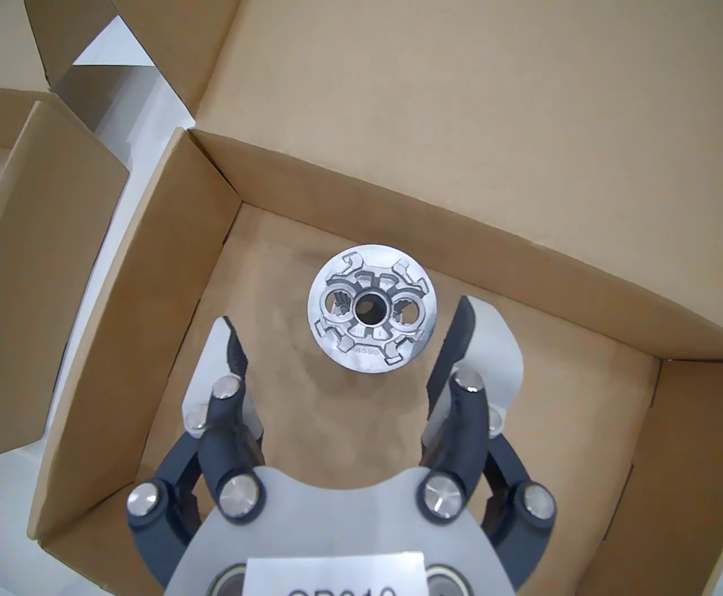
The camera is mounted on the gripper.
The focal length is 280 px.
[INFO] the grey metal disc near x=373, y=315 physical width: 0.055 m.
